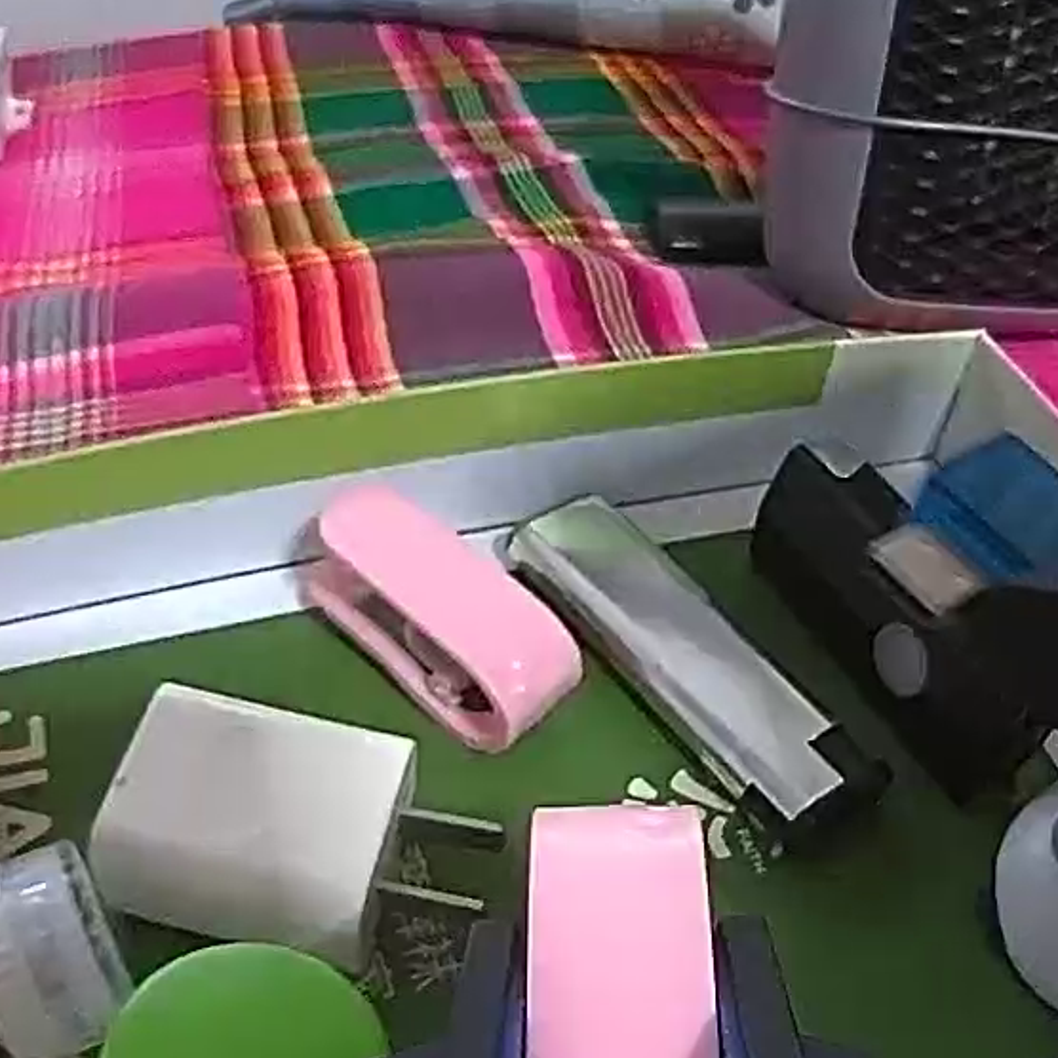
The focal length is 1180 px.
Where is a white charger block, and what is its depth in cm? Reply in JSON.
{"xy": [248, 824], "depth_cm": 15.0}
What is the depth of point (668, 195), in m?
0.33
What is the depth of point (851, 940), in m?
0.17
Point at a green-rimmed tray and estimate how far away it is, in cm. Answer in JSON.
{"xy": [305, 474], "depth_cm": 19.5}
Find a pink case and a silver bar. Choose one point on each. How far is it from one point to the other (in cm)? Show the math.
Pink case: at (444, 613), depth: about 17.6 cm
Silver bar: at (685, 655), depth: about 19.3 cm
Difference in the image plane: about 3.8 cm
Depth difference = 19.3 - 17.6 = 1.7 cm
Distance = sqrt(difference in the image plane^2 + depth difference^2) = sqrt(3.8^2 + 1.7^2) = 4.2 cm
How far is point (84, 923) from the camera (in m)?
0.13
